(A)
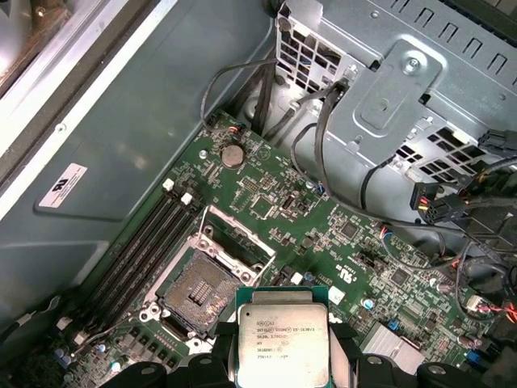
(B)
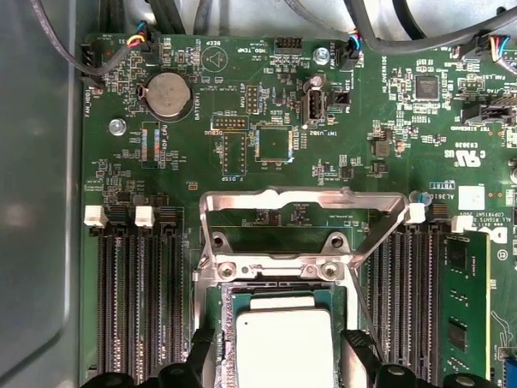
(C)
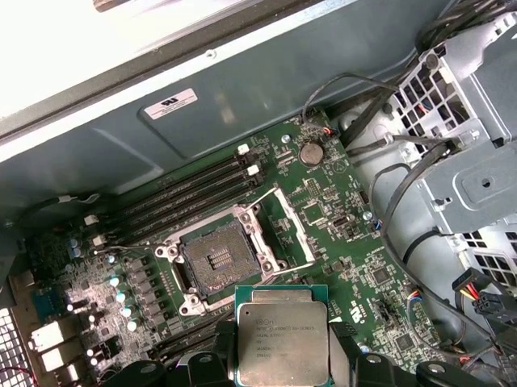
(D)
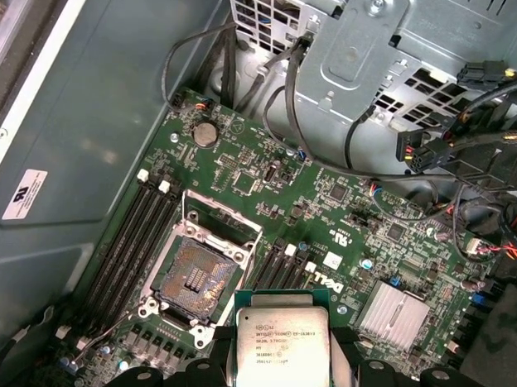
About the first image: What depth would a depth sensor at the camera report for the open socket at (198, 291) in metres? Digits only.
0.280
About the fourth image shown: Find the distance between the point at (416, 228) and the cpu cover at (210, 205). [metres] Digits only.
0.175
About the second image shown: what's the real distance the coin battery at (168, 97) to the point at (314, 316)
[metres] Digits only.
0.116
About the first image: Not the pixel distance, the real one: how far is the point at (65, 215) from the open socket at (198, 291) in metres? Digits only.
0.126
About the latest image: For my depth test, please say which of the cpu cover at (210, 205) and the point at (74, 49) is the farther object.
cpu cover at (210, 205)
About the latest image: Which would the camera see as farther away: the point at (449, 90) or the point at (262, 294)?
point at (449, 90)
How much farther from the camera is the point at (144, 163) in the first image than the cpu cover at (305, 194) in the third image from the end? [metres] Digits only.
0.093
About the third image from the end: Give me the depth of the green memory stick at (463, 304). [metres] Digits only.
0.142
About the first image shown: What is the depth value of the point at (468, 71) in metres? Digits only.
0.209
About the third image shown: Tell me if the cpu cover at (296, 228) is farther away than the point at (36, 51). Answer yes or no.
No
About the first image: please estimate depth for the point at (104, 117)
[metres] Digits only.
0.171
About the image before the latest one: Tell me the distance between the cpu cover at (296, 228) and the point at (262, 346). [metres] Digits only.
0.151
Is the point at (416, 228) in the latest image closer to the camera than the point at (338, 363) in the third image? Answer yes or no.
No
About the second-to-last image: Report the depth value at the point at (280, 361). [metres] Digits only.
0.143
